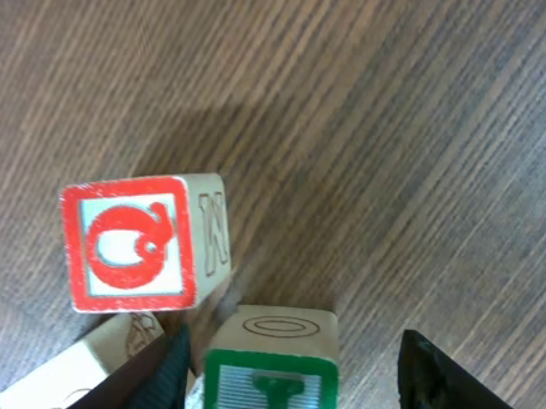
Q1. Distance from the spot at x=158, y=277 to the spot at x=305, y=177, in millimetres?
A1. About 48 millimetres, straight-line.

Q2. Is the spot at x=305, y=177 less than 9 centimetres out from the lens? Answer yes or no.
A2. No.

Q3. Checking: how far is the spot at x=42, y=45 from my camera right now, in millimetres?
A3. The camera is 123 millimetres from the spot at x=42, y=45.

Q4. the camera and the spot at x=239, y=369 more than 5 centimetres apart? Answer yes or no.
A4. Yes.

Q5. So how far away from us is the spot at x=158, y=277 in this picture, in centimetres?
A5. Estimated at 9.1 centimetres.

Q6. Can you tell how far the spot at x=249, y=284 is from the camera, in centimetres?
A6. 12.0 centimetres.

